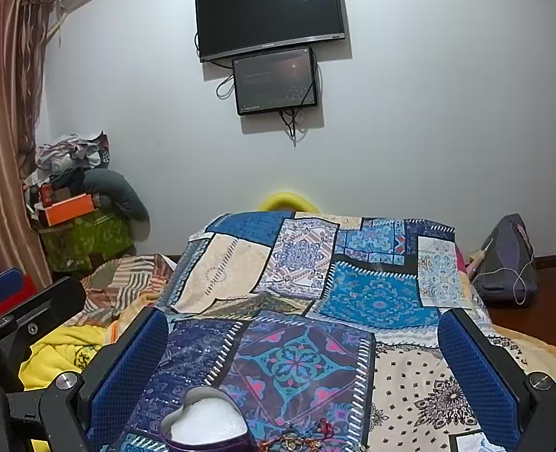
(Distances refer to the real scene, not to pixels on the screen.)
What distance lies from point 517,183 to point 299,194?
3.854 feet

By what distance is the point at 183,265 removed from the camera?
0.836m

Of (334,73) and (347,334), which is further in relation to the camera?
(334,73)

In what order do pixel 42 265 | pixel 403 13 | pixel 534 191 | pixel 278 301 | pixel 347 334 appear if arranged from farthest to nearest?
1. pixel 42 265
2. pixel 534 191
3. pixel 403 13
4. pixel 278 301
5. pixel 347 334

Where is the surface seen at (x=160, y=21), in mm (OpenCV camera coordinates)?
(-695, -1157, 1515)

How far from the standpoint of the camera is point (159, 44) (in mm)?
1559

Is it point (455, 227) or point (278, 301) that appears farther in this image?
point (455, 227)

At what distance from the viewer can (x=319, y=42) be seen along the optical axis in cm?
135.6

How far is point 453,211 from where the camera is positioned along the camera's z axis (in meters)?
1.498

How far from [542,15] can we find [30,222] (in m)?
3.107

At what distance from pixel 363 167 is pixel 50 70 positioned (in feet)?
7.506

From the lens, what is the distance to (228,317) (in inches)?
21.44

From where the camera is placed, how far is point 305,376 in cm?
39.7

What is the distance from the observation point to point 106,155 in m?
1.799

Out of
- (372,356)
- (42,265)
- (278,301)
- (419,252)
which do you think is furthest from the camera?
(42,265)

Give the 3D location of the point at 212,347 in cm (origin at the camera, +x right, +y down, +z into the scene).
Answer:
(-10.2, 18.6, 47.0)

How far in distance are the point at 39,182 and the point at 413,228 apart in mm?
2044

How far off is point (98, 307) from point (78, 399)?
1115mm

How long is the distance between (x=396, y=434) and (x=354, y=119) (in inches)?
55.57

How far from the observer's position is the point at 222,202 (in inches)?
70.00

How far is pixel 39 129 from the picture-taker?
1825 millimetres

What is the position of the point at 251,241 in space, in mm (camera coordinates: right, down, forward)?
(-74, 43, 918)

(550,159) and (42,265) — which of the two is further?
(42,265)
